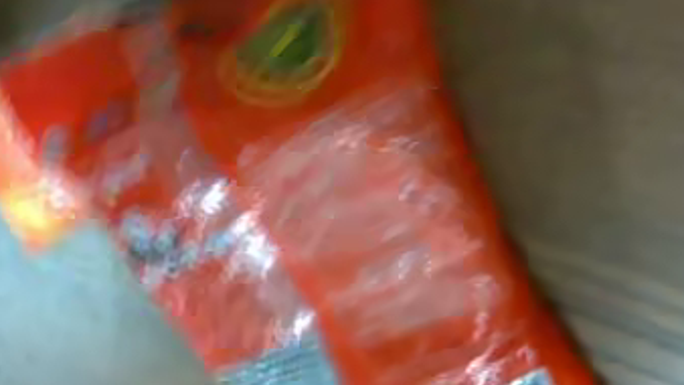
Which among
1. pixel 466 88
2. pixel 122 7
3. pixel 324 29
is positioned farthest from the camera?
pixel 122 7

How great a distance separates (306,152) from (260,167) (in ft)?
0.04

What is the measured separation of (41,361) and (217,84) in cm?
18.3

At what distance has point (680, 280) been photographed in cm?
17.2

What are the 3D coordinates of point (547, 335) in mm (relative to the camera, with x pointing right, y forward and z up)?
(56, 178, -39)

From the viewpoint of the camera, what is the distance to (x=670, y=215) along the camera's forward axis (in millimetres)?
169

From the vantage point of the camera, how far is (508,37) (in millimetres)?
171

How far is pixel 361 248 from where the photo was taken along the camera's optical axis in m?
0.17

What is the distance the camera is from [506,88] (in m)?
0.17

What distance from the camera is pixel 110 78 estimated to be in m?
0.17

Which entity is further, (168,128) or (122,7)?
(122,7)

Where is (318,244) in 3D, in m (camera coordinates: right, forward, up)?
(-0.006, 0.169, -0.013)

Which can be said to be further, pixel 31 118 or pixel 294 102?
pixel 31 118

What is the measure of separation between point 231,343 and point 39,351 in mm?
136

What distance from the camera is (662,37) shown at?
6.25 inches

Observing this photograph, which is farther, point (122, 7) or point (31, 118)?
point (122, 7)

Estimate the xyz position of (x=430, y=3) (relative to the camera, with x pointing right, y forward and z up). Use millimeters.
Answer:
(23, 176, 49)

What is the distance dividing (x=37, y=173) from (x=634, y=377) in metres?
0.18

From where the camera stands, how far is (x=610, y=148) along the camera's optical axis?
0.17 m

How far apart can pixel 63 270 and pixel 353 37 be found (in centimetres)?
16.4

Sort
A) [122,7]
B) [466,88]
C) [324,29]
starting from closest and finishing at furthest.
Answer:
1. [324,29]
2. [466,88]
3. [122,7]

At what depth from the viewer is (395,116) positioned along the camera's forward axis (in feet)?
0.52

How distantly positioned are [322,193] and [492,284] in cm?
4.9
